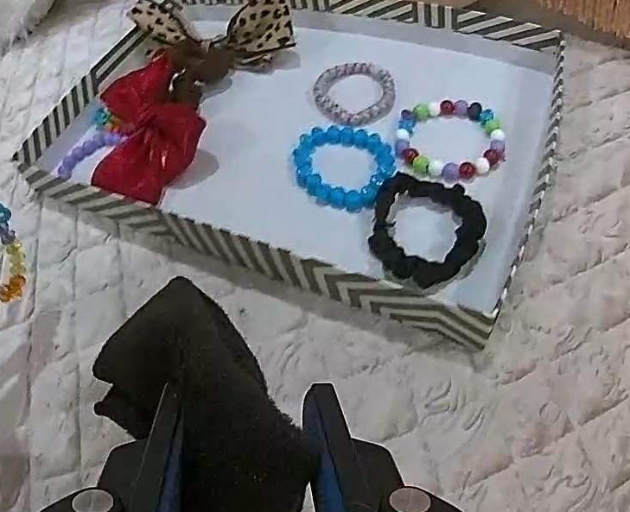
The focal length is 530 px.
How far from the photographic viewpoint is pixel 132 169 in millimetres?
319

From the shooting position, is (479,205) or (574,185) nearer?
(479,205)

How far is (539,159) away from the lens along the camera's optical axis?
0.298 m

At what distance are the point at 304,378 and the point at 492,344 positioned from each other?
0.091 m

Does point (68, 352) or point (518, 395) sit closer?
point (518, 395)

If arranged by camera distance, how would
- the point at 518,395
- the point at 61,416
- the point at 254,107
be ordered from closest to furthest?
the point at 518,395
the point at 61,416
the point at 254,107

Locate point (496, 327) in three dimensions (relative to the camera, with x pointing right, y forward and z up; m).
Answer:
(0.089, 0.248, -0.034)

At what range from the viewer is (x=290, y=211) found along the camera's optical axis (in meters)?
0.305

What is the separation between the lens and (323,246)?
0.287m

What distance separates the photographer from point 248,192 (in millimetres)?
318

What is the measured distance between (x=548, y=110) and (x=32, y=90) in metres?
0.454

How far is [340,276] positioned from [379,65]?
20.0cm

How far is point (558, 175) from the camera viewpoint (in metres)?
0.295

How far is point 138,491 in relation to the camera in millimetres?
79

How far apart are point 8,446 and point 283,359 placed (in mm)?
158

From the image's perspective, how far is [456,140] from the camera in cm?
31.6

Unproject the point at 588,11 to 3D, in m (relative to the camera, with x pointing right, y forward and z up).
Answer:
(0.210, 0.330, 0.179)

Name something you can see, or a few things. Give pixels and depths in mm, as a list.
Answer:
- striped tray (259, 258): 264 mm
- black velvet cloth (206, 413): 108 mm
